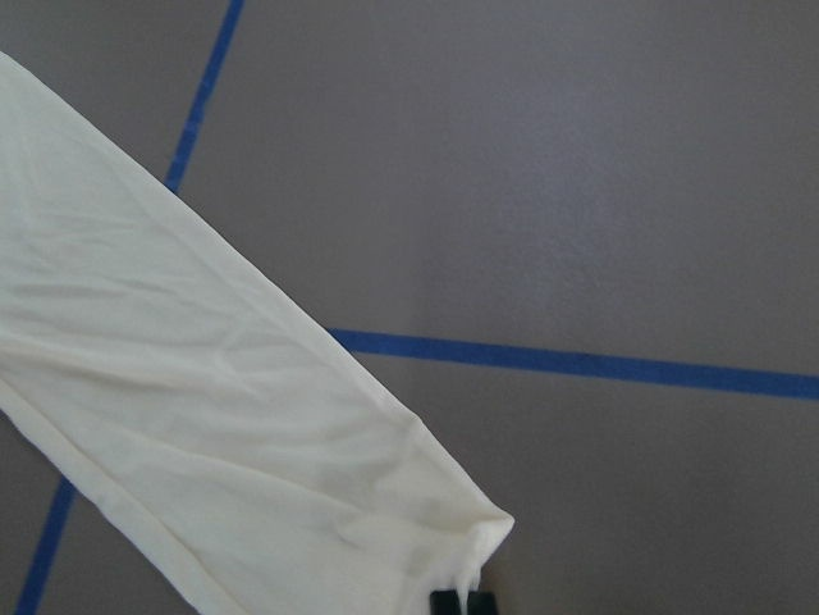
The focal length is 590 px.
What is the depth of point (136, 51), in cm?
36.9
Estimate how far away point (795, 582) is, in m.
0.214
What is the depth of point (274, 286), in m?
0.291
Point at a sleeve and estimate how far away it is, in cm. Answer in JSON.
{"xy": [229, 424], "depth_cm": 26.6}
